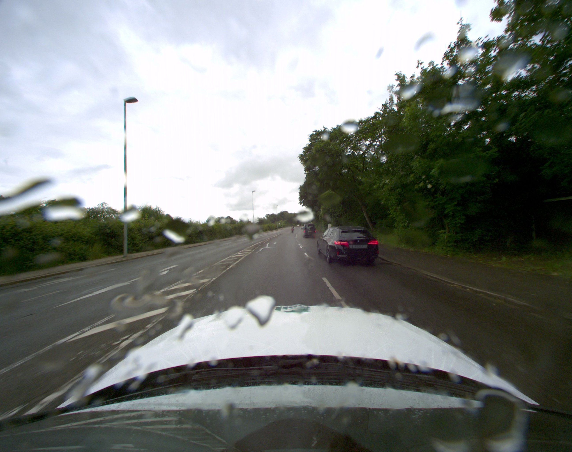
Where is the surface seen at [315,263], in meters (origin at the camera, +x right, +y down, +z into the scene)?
(1.01, 1.53, 8.48)

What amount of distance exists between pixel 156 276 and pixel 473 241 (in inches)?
491

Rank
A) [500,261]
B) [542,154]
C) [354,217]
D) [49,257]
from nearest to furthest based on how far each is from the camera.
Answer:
[500,261], [542,154], [49,257], [354,217]

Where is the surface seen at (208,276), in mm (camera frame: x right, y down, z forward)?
(-2540, 1597, 6663)

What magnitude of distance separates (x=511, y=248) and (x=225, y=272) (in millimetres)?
12301

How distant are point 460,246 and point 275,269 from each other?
812 centimetres

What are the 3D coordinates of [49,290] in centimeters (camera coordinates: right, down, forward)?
(-678, 185, 605)

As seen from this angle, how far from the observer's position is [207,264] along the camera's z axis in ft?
29.1

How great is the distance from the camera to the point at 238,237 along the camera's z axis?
36.8 meters

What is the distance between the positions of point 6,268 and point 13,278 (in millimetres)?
2073

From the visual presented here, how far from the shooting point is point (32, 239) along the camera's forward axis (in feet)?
32.2

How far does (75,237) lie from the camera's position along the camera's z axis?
40.8 feet

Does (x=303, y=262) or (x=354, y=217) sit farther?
(x=354, y=217)

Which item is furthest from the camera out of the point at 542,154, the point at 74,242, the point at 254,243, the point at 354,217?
the point at 354,217

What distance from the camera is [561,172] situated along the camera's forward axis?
268 inches

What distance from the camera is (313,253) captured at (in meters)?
11.6

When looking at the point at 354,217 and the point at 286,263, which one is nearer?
the point at 286,263

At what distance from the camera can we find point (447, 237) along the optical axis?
9.32 metres

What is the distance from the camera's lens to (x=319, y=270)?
24.4 feet

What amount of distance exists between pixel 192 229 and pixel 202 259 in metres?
16.0

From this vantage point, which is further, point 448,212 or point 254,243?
point 254,243

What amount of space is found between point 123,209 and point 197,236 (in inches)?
536

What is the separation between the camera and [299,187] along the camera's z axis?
167 feet
